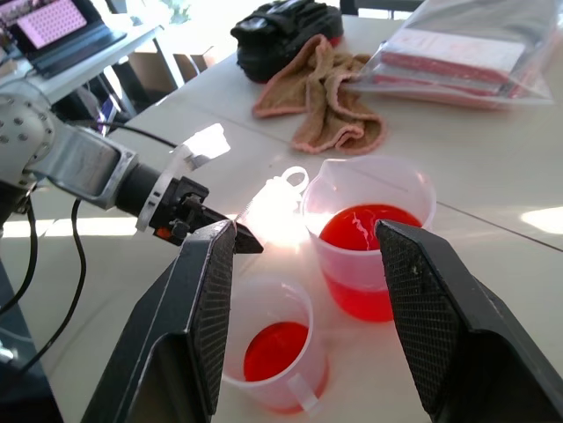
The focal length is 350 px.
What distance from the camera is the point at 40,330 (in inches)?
14.61

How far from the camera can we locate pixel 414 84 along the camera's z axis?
45.9 cm

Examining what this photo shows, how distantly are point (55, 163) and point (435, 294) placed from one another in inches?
11.74

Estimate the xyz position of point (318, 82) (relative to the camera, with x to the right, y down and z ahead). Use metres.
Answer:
(0.062, -0.195, 0.536)

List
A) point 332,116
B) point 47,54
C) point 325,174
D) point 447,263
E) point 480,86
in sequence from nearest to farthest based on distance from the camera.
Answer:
point 447,263, point 325,174, point 480,86, point 332,116, point 47,54

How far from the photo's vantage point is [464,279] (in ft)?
0.22

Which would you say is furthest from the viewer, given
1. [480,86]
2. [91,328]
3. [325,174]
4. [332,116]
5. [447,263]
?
[332,116]

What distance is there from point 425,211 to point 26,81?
147.3cm

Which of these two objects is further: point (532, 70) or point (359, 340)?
point (532, 70)

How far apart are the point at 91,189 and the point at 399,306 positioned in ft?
0.90

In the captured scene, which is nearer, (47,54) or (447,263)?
(447,263)

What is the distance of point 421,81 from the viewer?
17.90 inches

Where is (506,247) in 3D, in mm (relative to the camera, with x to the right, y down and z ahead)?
(205, 35, 308)

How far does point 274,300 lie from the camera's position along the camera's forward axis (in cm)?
26.5

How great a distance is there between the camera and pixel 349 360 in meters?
0.28

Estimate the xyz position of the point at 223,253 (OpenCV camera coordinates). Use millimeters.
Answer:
(-13, 11, 83)

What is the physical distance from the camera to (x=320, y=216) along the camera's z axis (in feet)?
0.93

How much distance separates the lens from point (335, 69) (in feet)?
1.77

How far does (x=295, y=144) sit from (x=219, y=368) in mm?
428

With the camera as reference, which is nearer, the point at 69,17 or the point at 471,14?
the point at 471,14

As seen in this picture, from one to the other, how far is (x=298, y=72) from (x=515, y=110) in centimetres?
34.7

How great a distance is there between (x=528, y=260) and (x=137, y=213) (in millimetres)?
341

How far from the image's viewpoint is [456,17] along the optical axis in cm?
49.7
